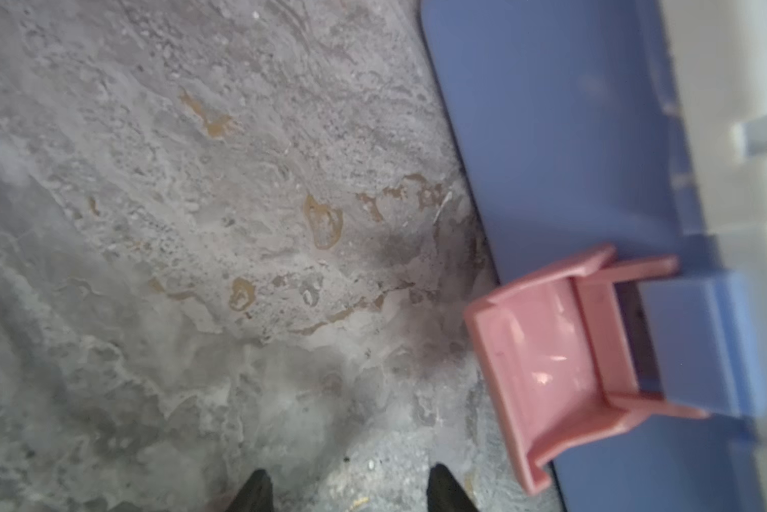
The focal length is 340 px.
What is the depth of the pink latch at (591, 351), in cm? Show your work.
Real size ~ 4.8 cm
Edges: (560, 261), (619, 433)
Size in pixels = sqrt((619 - 560)**2 + (433 - 261)**2) = 182 px
Depth = focal length * real size / size in pixels = 340 * 4.8 / 182 = 9.0 cm
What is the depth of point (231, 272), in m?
0.100
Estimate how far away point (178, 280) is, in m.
0.095
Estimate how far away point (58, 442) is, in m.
0.083
